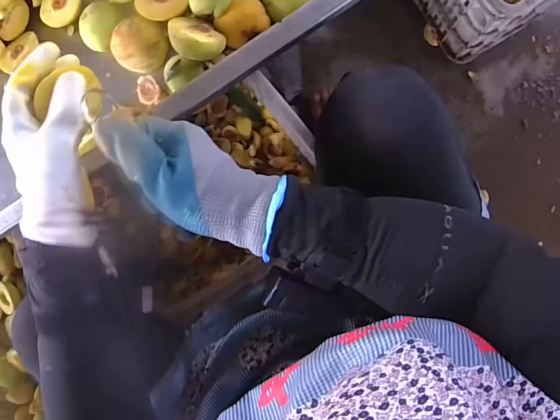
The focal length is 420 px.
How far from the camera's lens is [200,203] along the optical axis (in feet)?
0.919

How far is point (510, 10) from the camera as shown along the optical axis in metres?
0.530

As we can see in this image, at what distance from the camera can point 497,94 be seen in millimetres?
791

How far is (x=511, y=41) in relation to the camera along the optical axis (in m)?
0.823

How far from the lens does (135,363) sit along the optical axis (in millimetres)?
341

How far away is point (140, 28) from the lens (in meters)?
0.367

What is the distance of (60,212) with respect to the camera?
0.279 meters

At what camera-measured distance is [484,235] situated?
11.15 inches

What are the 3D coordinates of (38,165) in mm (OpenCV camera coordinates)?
(-178, -30, 270)

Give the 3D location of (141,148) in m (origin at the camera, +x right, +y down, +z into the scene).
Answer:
(-0.093, -0.042, 0.268)

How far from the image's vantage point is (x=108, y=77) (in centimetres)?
40.6
